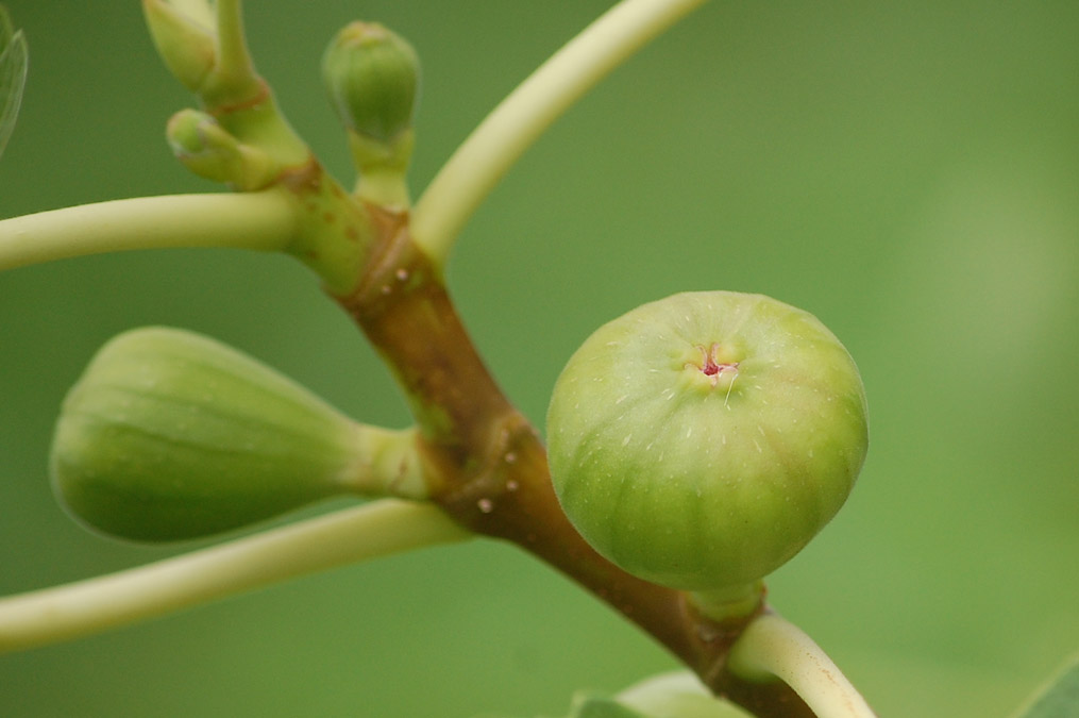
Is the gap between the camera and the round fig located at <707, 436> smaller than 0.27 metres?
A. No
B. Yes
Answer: B
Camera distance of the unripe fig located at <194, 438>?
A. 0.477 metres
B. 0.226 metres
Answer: B
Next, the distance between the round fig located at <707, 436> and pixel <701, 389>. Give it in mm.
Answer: 5 millimetres.
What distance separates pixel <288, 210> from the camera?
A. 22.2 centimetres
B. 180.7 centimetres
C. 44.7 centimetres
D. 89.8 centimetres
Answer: A
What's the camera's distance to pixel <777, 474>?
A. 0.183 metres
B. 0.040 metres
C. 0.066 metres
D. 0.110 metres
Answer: A
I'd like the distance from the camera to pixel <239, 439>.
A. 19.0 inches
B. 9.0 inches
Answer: B
